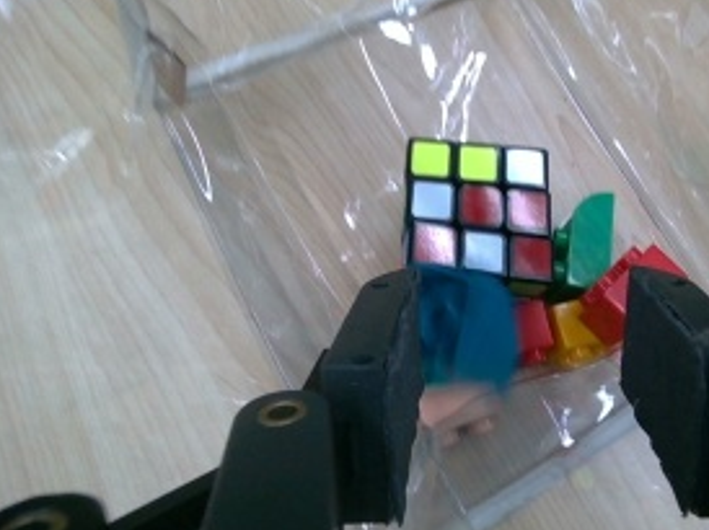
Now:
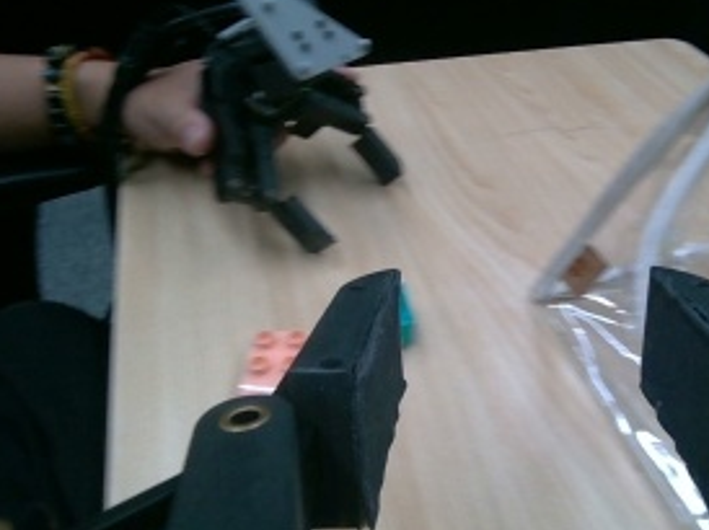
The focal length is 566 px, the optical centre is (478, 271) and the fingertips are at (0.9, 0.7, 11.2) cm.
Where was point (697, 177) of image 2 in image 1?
out of view
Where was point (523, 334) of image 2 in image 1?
[130, 157]
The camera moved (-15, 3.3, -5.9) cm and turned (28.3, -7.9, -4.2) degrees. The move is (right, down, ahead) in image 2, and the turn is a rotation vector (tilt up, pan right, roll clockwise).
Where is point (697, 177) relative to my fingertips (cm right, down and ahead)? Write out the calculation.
Same point in image 1: out of view, so can't triangulate
Depth by eye: about 15.1 cm
Right of the camera = (x - centre x) * depth / focal length = (697 - 478) * 15.1 / 566 = 5.8 cm
Down from the camera = (y - centre y) * depth / focal length = (177 - 271) * 15.1 / 566 = -2.5 cm
From the fingertips = (right, down, depth) - fingertips = (5.8, -2.5, 15.1) - (0.9, 0.7, 11.2) = (4.9, -3.2, 3.9) cm
Would the fingertips close on that exact spot? no
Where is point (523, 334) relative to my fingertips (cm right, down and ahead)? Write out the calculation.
Same point in image 1: (130, 157)
Lens distortion: small
With the camera's turn undone = (130, 157) rotated by (-28.3, 7.9, 4.2) degrees = (225, 420)
Parallax in x = 225 - 523 = -298 px
Pixels from centre = 225 - 478 = -253 px
Depth = (focal length * move right - pixels from centre * move ahead) / parallax = (566 * (-15) - (-253) * (-5.9)) / (-298) = (-8490 - 1492.7) / (-298) = -9982.7 / (-298) = 33.5 cm
Right of the camera = (x - centre x) * depth / focal length = (523 - 478) * 33.5 / 566 = 2.7 cm
Down from the camera = (y - centre y) * depth / focal length = (334 - 271) * 33.5 / 566 = 3.7 cm
From the fingertips = (right, down, depth) - fingertips = (2.7, 3.7, 33.5) - (0.9, 0.7, 11.2) = (1.8, 3.0, 22.3) cm
Would the fingertips close on that exact spot? no
